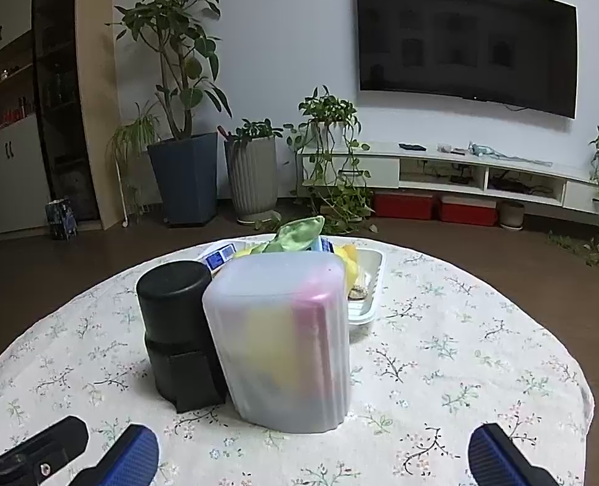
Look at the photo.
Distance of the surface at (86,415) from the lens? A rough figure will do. 30 centimeters.
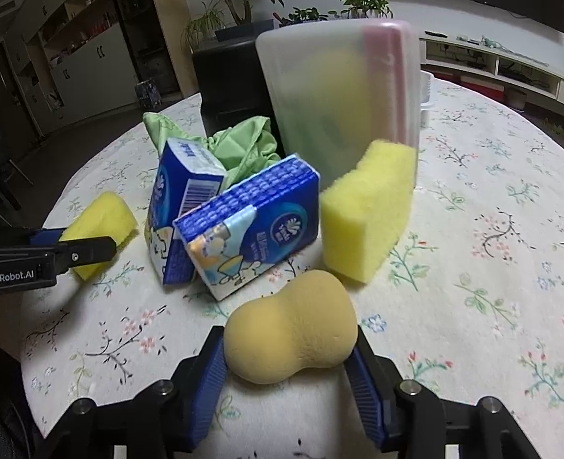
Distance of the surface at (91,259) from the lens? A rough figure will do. 16 centimeters.
